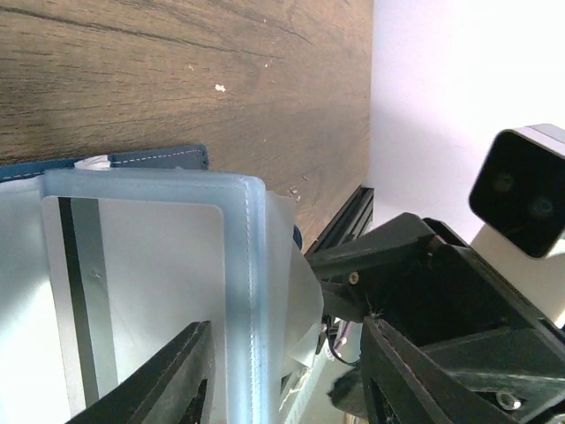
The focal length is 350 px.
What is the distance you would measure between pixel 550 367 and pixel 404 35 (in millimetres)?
608

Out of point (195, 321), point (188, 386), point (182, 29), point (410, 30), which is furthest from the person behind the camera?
point (410, 30)

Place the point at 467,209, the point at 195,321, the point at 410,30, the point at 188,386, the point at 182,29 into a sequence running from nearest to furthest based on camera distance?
the point at 188,386
the point at 195,321
the point at 182,29
the point at 410,30
the point at 467,209

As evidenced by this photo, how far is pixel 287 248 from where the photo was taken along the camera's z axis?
10.3 cm

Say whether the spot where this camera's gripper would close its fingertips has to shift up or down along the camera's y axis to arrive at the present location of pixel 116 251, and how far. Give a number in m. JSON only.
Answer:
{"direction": "up", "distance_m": 0.024}

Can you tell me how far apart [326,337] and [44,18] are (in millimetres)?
386

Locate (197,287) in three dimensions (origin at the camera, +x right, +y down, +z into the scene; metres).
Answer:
(-0.025, 0.020, 0.097)

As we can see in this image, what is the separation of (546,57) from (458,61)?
0.404 ft

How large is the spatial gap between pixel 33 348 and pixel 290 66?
0.244m

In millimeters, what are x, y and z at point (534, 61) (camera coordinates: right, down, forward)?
(392, -242, 539)

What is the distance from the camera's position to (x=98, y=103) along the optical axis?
0.120 m

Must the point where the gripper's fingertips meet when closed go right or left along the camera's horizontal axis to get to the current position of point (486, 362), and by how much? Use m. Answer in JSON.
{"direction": "right", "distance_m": 0.066}

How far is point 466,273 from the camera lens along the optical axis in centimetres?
15.5

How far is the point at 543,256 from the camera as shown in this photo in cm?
13.3

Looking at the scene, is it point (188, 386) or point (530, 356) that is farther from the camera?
point (530, 356)

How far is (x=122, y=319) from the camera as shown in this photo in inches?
4.22

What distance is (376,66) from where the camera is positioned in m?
0.621

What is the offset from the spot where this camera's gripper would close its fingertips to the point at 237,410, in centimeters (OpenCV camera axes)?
(-1.5, 2.2, 0.5)

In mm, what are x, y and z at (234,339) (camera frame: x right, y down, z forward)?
(-14, 35, 96)

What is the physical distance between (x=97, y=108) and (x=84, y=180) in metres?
0.035

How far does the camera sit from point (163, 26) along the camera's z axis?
14.5cm

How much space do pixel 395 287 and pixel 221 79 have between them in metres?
0.146

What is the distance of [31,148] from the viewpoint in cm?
10.1

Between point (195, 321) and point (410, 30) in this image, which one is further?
point (410, 30)

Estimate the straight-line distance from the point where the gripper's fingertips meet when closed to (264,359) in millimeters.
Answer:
10

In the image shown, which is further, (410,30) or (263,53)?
(410,30)

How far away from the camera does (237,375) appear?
98mm
